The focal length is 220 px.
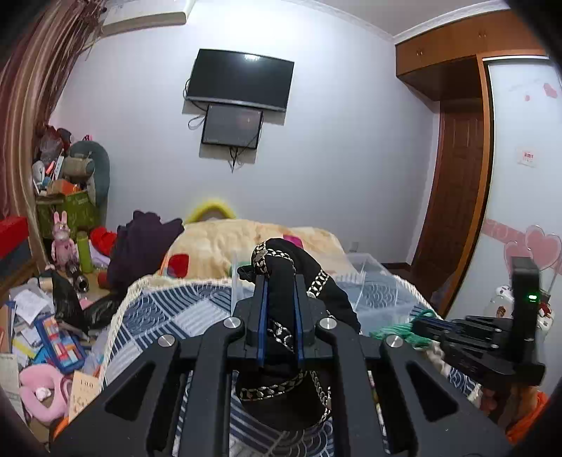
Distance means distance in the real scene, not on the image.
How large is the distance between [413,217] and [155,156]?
8.226 feet

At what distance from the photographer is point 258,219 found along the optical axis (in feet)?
5.403

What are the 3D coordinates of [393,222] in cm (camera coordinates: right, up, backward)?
(114.6, 4.9, -200.0)

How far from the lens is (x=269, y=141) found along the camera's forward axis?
1484 mm

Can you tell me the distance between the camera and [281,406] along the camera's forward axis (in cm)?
7.6

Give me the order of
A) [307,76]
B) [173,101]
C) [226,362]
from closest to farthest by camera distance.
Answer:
[226,362]
[173,101]
[307,76]

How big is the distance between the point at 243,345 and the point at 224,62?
5.461 feet

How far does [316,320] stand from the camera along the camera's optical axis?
0.268ft

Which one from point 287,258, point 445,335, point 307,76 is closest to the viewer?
point 287,258

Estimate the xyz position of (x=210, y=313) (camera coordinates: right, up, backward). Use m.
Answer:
(-0.109, -0.131, -0.299)

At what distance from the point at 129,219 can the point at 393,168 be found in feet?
7.702

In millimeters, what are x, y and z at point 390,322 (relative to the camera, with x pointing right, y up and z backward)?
(147, -127, -244)

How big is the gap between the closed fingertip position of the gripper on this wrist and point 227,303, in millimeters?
235

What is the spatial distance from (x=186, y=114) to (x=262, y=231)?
1.083m

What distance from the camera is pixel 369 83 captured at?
149.7cm

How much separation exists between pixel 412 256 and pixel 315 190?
146.9 cm

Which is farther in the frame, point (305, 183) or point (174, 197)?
point (305, 183)

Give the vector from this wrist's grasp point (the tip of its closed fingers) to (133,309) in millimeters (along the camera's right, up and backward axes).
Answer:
(-233, -94, -134)

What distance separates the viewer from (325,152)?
1609 millimetres

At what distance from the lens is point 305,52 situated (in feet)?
4.269

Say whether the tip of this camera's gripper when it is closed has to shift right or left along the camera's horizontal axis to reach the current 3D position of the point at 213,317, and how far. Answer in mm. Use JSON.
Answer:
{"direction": "left", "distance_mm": 102}

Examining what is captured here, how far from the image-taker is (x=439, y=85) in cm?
132.8

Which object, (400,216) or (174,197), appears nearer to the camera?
(174,197)

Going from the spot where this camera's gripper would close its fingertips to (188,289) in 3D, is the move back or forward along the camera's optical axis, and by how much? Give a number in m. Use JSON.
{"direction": "forward", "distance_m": 0.212}

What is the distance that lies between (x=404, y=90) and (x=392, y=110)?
0.345 m

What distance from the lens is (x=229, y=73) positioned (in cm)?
119.1

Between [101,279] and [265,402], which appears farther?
[101,279]
